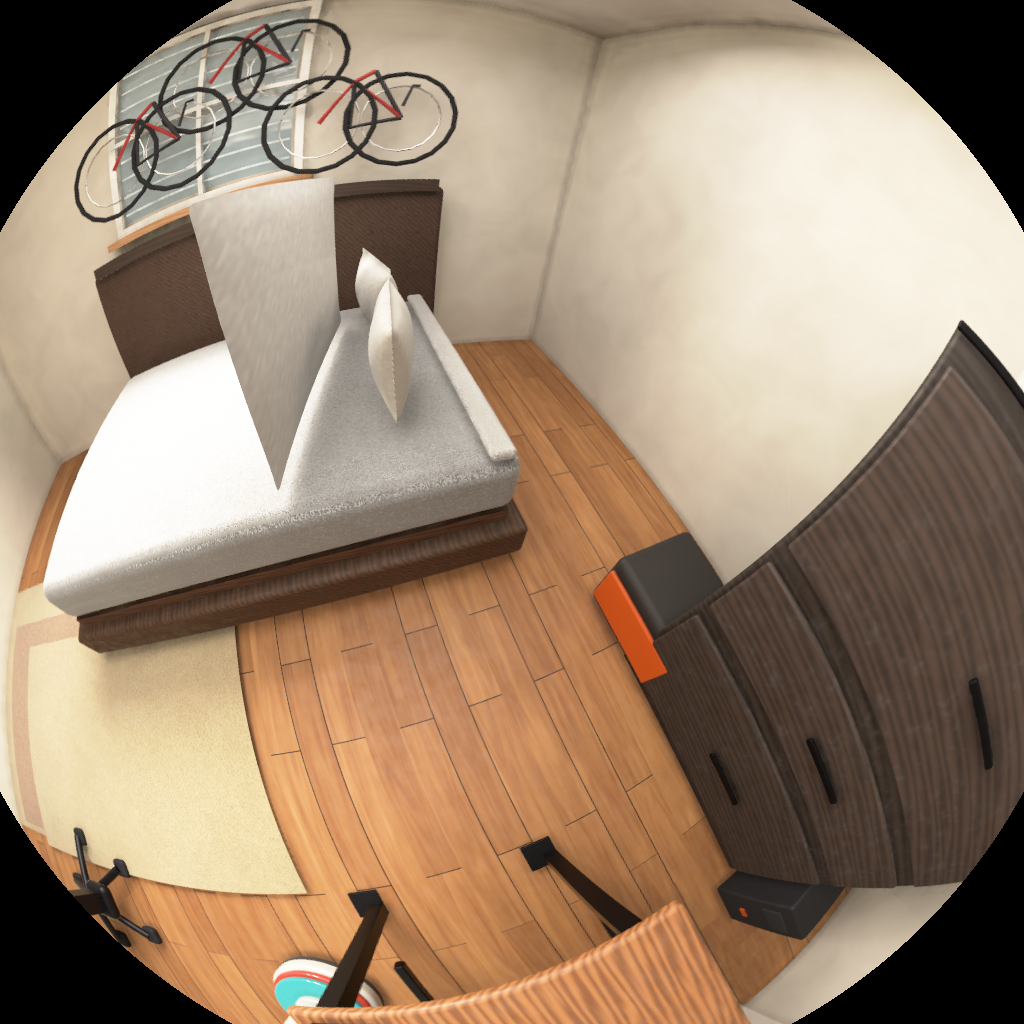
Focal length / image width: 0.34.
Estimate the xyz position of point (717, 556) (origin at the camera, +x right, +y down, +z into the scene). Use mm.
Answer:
(1069, 231, 1606)

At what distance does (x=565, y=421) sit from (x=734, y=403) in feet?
3.49

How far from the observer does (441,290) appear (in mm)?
2131

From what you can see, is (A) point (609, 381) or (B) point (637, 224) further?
(A) point (609, 381)

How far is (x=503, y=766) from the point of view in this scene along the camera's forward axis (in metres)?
0.99

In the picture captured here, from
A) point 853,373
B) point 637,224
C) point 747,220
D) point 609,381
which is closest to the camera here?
point 853,373

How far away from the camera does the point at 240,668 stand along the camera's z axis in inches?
38.82

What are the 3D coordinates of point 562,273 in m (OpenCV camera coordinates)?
(0.365, -1.725, 2.123)

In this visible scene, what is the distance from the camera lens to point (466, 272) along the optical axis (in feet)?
6.83

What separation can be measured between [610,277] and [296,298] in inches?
69.02

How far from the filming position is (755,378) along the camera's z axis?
1.17 metres

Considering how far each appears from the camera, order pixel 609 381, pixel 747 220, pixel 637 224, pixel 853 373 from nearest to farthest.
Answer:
pixel 853 373 → pixel 747 220 → pixel 637 224 → pixel 609 381

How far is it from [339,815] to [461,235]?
3078 millimetres

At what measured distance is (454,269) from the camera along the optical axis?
6.663 ft

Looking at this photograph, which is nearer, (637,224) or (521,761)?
(521,761)

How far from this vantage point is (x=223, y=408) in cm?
107.3

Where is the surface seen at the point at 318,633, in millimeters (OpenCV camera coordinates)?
(-743, 466, 1155)

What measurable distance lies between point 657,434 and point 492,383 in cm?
113.2

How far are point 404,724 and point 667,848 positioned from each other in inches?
44.82

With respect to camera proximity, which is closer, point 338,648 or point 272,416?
point 272,416

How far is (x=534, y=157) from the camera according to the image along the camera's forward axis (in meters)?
1.47

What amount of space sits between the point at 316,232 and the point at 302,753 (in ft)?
5.97

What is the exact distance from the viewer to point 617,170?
129.6cm
